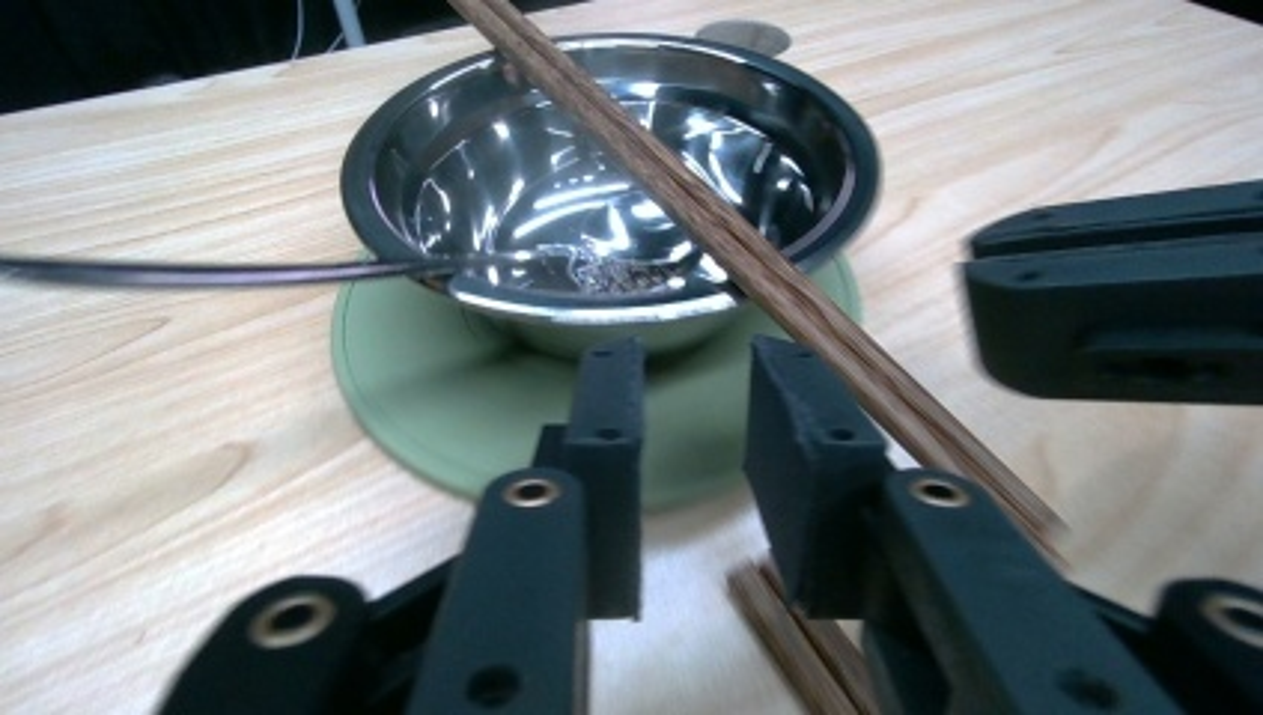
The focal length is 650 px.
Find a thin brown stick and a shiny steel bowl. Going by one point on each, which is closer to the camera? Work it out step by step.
Thin brown stick: pixel (892, 394), depth: about 9.0 cm
Shiny steel bowl: pixel (475, 177), depth: about 20.0 cm
Comparison: 9.0 < 20.0
Answer: thin brown stick
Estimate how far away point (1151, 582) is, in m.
0.14
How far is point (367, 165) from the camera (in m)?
0.16
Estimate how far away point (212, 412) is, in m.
0.18
